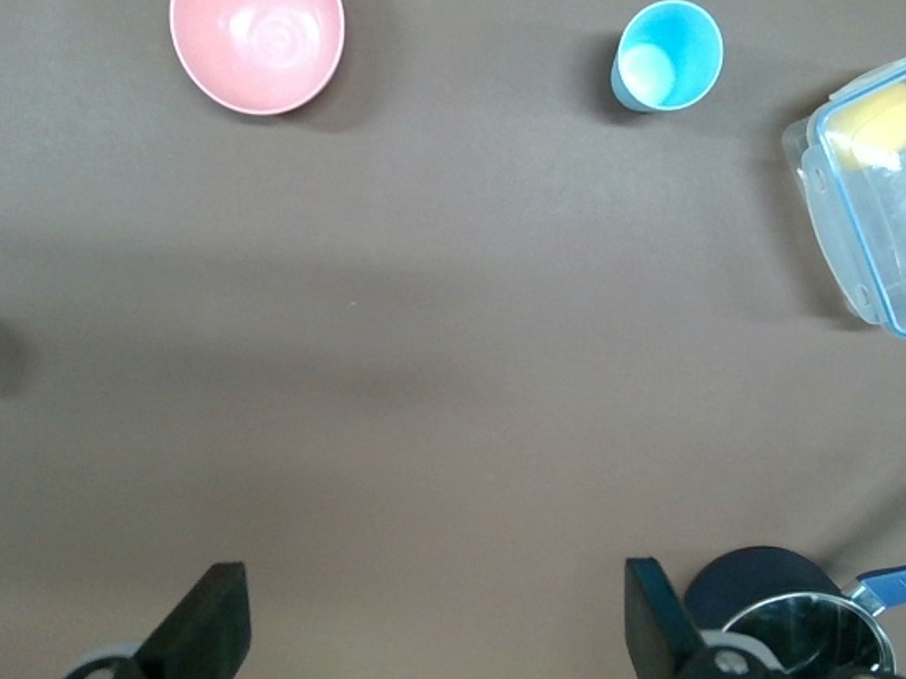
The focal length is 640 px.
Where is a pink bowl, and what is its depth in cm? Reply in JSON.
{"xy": [255, 5], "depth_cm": 51.4}
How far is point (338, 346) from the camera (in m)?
0.58
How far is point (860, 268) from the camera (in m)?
0.50
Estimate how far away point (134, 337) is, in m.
0.58
